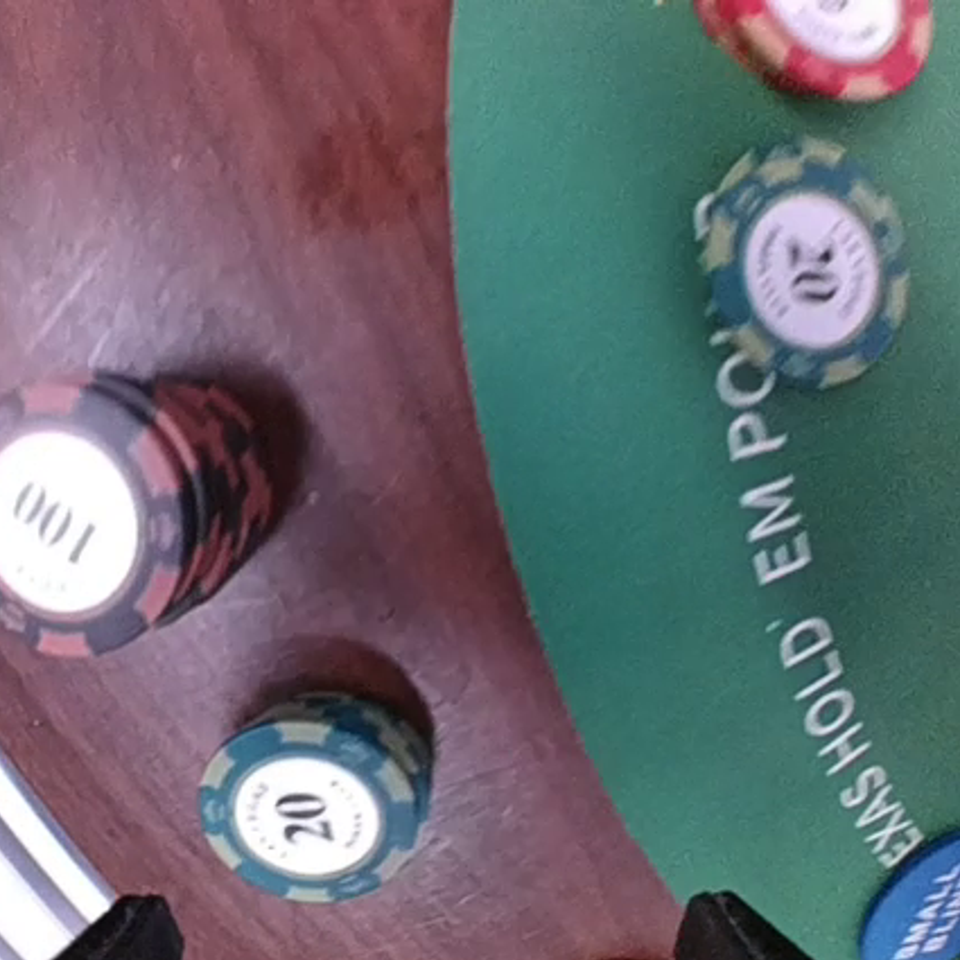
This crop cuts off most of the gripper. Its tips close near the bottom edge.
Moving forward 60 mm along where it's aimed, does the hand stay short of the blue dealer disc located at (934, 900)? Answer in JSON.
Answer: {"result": false}
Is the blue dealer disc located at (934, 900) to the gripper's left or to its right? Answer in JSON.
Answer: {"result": "right"}
